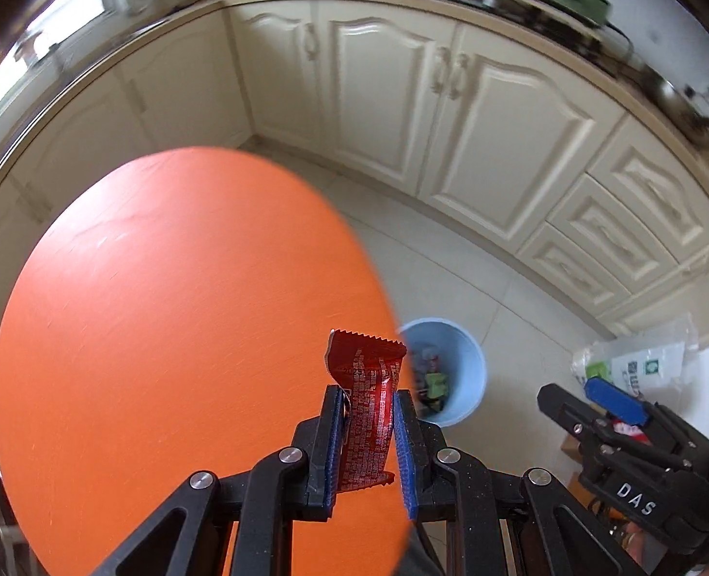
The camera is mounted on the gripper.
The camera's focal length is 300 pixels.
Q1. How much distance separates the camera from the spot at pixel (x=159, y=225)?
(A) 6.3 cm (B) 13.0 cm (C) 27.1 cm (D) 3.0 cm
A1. C

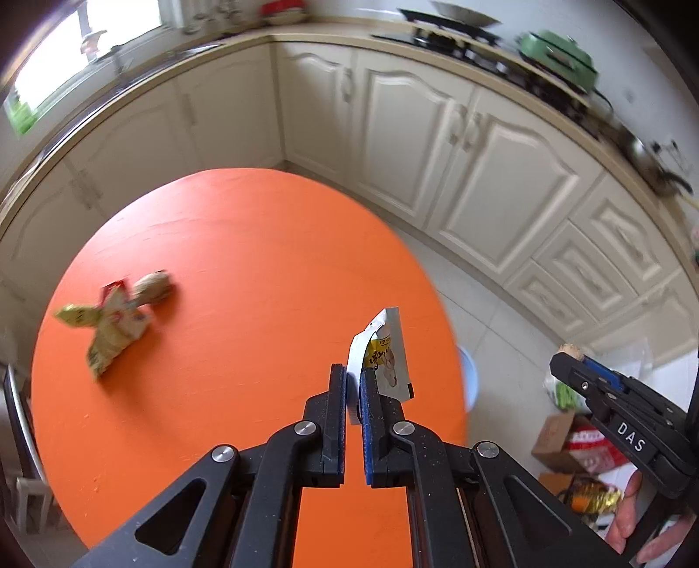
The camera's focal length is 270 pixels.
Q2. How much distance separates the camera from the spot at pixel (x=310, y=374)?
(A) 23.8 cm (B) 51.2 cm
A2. A

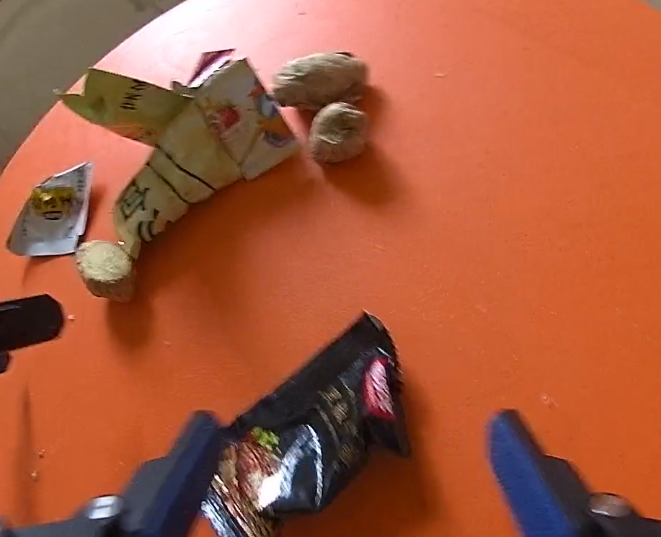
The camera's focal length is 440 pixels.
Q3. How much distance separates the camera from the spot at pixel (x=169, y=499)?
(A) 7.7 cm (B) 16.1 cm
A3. A

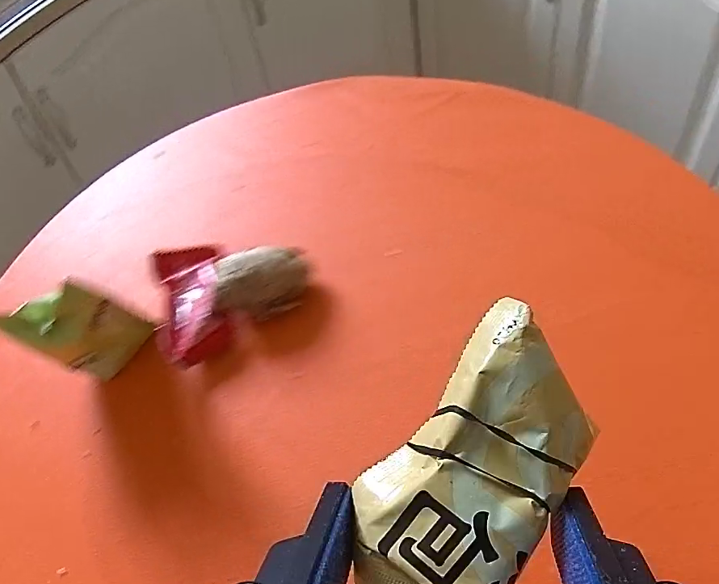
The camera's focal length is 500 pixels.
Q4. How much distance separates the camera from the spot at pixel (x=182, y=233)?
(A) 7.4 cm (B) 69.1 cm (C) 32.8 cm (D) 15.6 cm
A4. C

